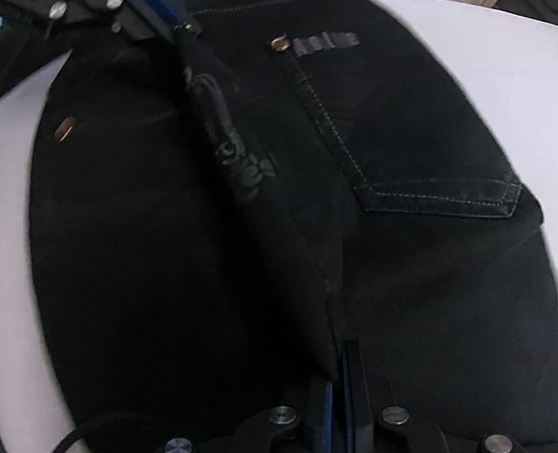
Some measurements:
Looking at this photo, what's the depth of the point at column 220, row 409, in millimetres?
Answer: 139mm.
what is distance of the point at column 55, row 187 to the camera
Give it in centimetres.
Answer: 17.5cm.
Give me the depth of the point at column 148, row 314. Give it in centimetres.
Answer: 15.5cm.
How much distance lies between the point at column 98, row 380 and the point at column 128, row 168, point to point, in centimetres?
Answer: 11.7cm.
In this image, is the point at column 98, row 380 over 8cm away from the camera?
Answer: Yep.
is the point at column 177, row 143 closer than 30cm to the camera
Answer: Yep.
